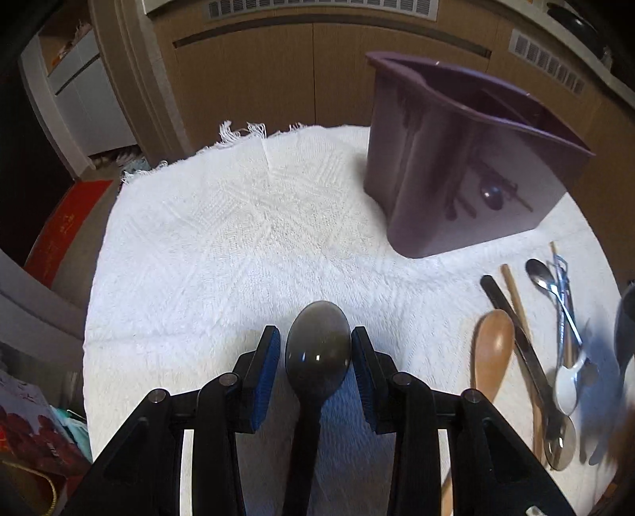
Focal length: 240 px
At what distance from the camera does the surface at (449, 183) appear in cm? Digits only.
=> 9.2
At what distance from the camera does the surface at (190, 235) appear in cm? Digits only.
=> 16.2
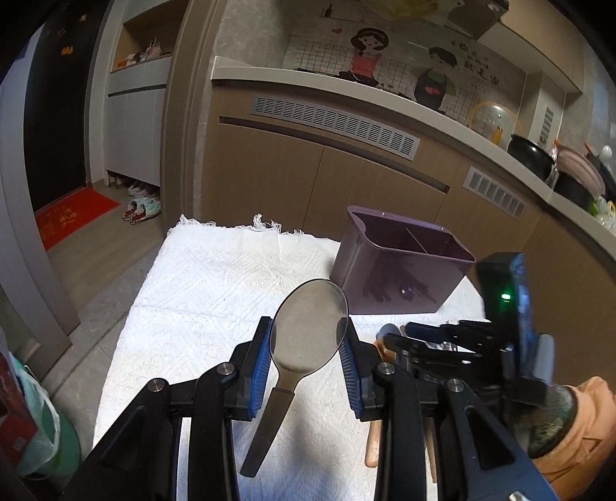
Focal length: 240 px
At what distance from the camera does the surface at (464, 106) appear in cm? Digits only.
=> 85.4
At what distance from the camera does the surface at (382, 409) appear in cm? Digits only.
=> 6.5
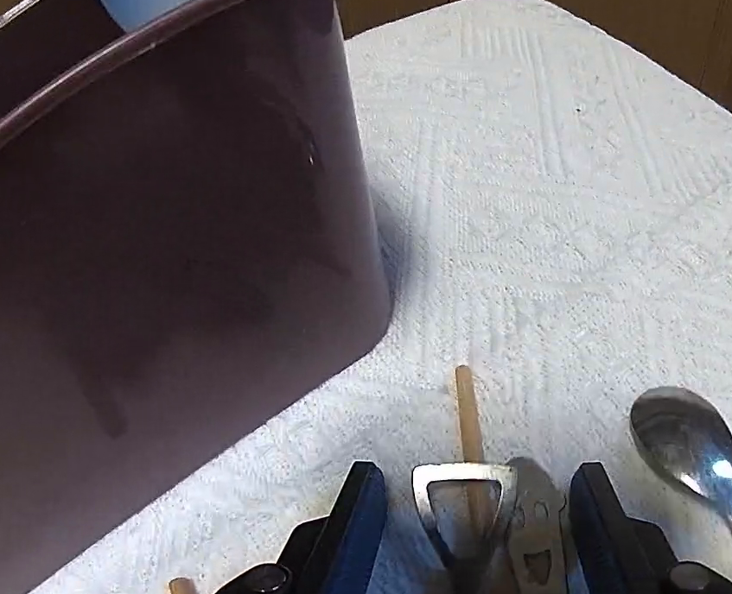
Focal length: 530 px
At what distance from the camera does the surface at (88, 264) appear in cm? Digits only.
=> 7.8
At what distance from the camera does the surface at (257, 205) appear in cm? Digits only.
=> 9.2
